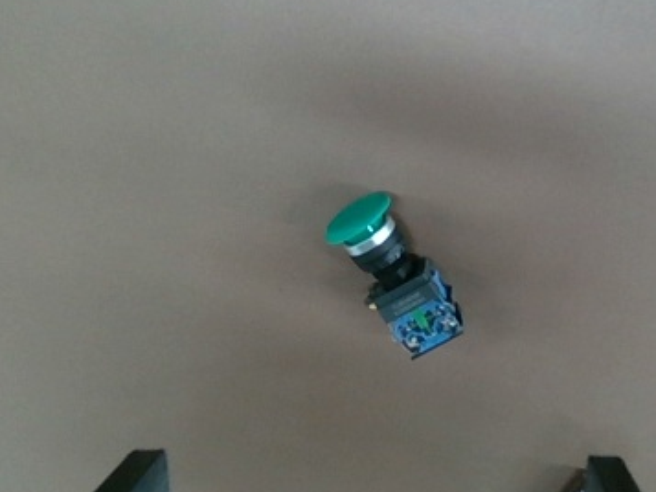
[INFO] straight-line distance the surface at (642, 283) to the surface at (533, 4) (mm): 161
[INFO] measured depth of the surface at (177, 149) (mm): 387
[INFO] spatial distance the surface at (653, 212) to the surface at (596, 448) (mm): 149
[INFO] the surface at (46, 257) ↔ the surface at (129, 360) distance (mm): 74
